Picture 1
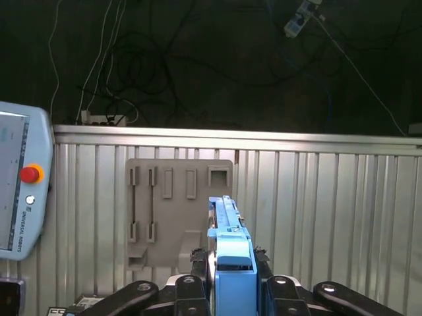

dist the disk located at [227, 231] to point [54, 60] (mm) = 1563
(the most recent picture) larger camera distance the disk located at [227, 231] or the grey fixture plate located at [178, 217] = grey fixture plate
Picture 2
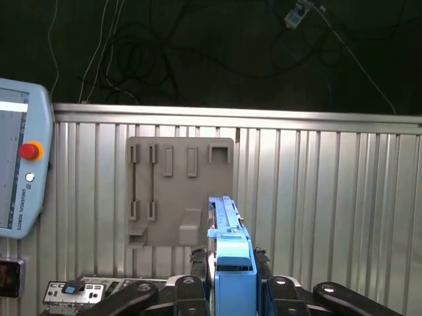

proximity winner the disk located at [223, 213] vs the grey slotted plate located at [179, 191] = disk
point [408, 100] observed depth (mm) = 1344
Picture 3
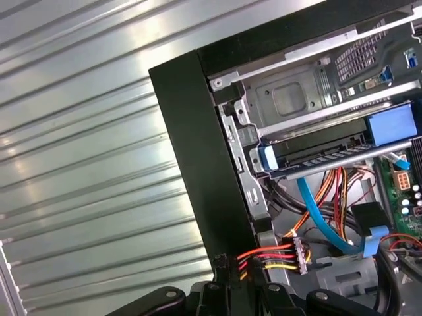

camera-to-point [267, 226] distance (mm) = 181
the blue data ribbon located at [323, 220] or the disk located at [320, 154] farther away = blue data ribbon
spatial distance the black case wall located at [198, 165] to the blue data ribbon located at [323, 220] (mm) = 119
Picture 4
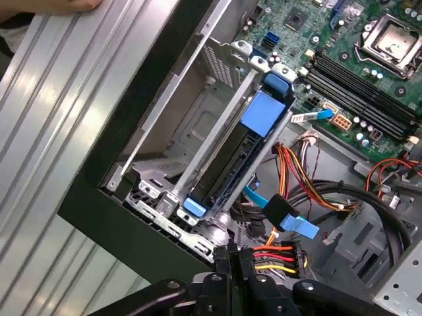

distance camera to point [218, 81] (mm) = 330
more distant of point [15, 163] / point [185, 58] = point [15, 163]
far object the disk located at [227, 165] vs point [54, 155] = point [54, 155]
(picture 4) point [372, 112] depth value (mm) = 299
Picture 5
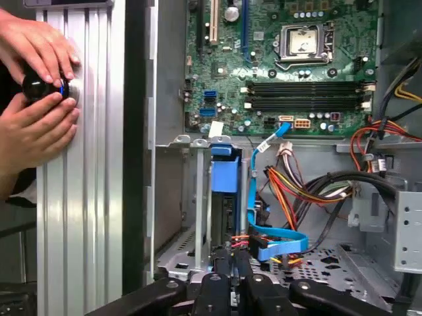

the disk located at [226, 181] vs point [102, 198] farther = point [102, 198]
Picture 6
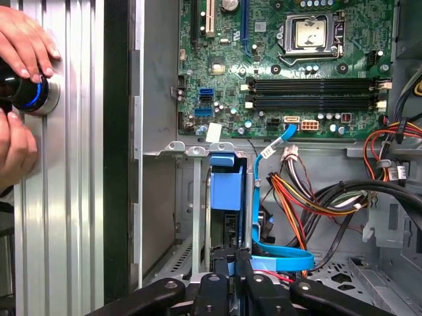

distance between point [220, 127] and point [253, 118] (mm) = 62
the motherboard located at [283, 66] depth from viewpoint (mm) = 312
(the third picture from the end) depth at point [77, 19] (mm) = 369
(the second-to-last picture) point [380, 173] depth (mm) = 292
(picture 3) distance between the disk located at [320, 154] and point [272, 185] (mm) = 97
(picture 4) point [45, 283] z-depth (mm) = 396
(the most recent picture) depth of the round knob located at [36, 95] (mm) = 353
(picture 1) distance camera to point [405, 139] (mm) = 516
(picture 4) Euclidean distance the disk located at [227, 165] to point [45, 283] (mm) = 382
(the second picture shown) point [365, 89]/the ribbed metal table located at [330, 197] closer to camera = ribbed metal table located at [330, 197]
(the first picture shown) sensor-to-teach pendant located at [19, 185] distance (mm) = 488
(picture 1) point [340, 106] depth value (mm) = 1345
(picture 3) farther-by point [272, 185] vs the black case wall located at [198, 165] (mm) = 98
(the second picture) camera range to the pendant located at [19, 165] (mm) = 484
